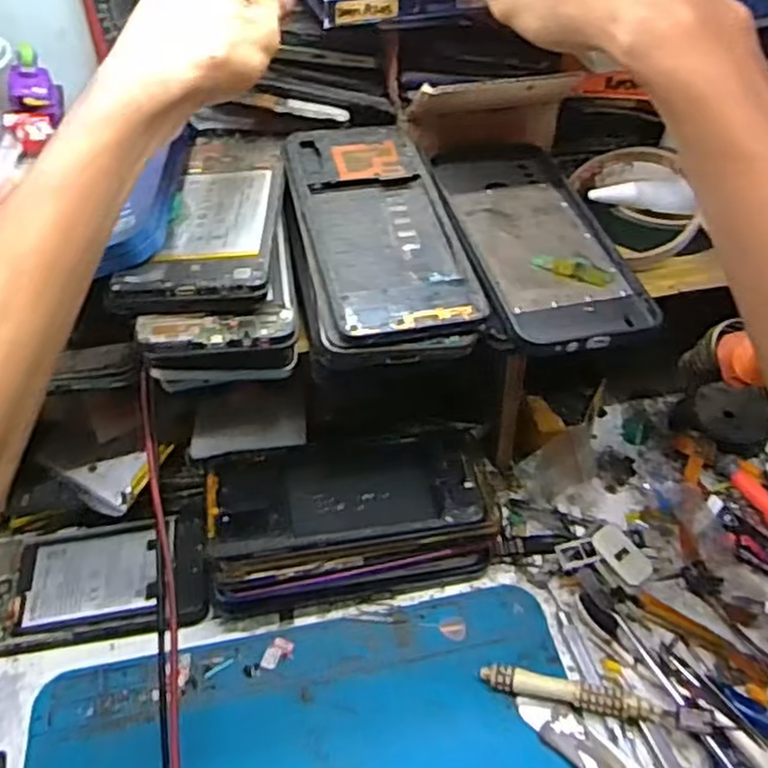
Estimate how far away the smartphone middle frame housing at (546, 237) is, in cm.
40.4
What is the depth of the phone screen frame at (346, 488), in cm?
41.8
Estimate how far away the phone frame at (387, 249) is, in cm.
37.7
